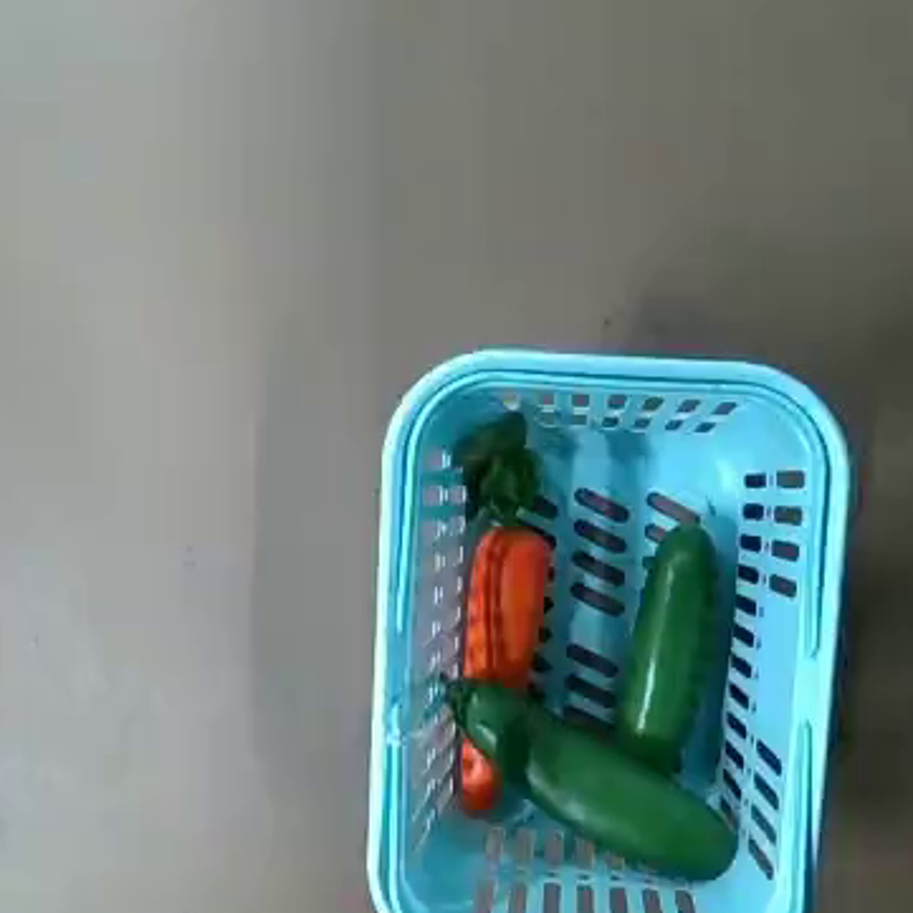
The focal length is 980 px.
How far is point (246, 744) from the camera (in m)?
0.589
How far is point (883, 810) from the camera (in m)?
0.585
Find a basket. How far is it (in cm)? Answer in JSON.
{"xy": [595, 370], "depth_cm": 41.1}
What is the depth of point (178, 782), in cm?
59.3
